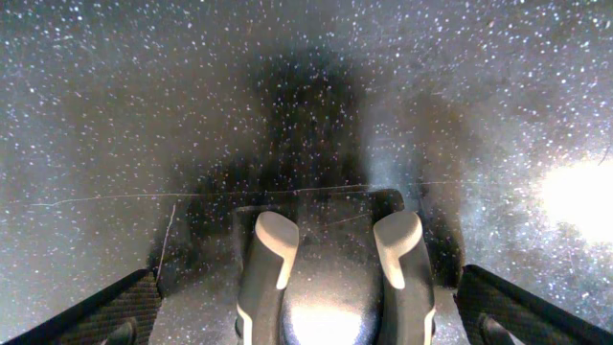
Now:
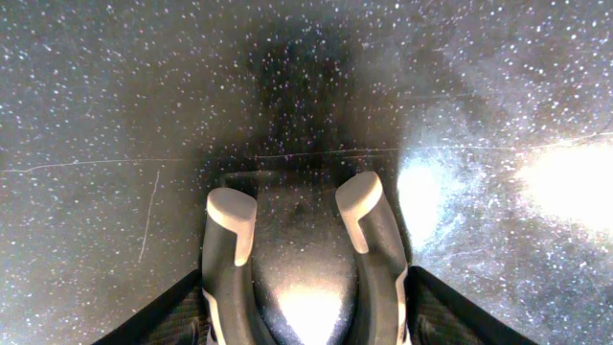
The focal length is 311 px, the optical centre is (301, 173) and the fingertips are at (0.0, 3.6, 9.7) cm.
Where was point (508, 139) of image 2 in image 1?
[505, 175]
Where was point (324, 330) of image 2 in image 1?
out of view
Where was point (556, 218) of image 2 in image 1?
[557, 250]
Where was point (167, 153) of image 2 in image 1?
[183, 188]
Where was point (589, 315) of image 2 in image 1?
out of view
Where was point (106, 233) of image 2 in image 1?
[124, 263]
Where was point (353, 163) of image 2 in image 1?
[358, 198]
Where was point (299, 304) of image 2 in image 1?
[310, 329]
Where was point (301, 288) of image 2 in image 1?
[308, 316]
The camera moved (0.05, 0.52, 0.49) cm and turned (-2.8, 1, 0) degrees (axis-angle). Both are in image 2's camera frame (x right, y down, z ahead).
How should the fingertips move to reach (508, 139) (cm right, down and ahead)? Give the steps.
In image 1: (505, 175)
Lens distortion: small
Corrected for the turn = (505, 175) rotated by (2.8, -1, 0) degrees = (497, 160)
Disparity in y = 160 - 139 = 21 px
Pixels from centre = 160 - 173 = -13 px
Depth = (focal length * move down - pixels from centre * move ahead) / disparity = (311 * 0.52 - (-13) * 0.49) / 21 = (161.72 - (-6.37)) / 21 = 168.09 / 21 = 8.0 cm
Right of the camera = (x - centre x) * depth / focal length = (508 - 301) * 8.0 / 311 = 5.3 cm
Down from the camera = (y - centre y) * depth / focal length = (139 - 173) * 8.0 / 311 = -0.9 cm
From the fingertips = (right, down, depth) - fingertips = (5.3, -0.9, 8.0) - (0.0, 3.6, 9.7) = (5.3, -4.5, -1.7) cm
Between the fingers? no
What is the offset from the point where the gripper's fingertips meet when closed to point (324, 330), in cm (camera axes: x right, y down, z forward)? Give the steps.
In image 1: out of view, so can't triangulate
Estimated depth ≈ 9.9 cm
Right of the camera = (x - centre x) * depth / focal length = (324 - 301) * 9.9 / 311 = 0.7 cm
Down from the camera = (y - centre y) * depth / focal length = (330 - 173) * 9.9 / 311 = 5.0 cm
From the fingertips = (right, down, depth) - fingertips = (0.7, 5.0, 9.9) - (0.0, 3.6, 9.7) = (0.7, 1.4, 0.2) cm
Between the fingers? maybe
